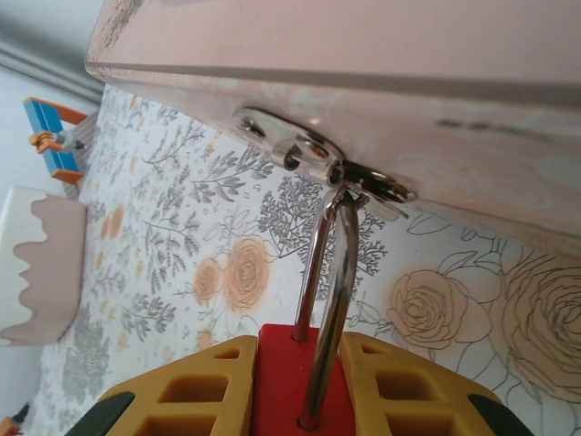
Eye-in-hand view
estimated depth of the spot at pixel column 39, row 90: 617 mm
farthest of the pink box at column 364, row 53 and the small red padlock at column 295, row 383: The small red padlock
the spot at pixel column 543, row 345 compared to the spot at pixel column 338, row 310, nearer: The spot at pixel column 338, row 310
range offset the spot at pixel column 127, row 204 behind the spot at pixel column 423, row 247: 257 mm
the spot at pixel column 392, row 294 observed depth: 132 mm
